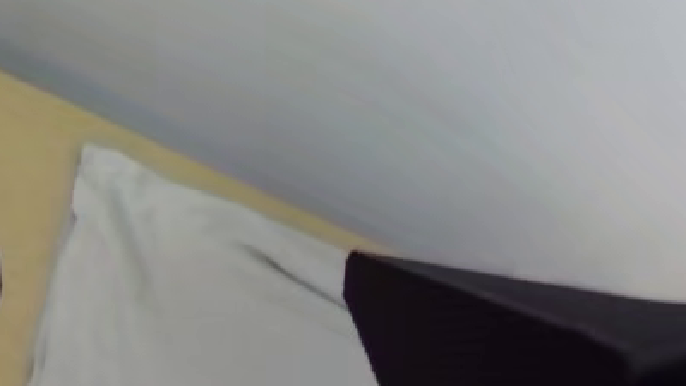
farther from viewpoint the point at (643, 6) vs the point at (662, 237)	The point at (662, 237)
lens-to-point at (520, 175) distance	26.2 inches
camera-to-point at (460, 225) distance	28.7 inches
depth at the point at (474, 19)	19.8 inches
the point at (369, 31) depth estimate	19.9 inches
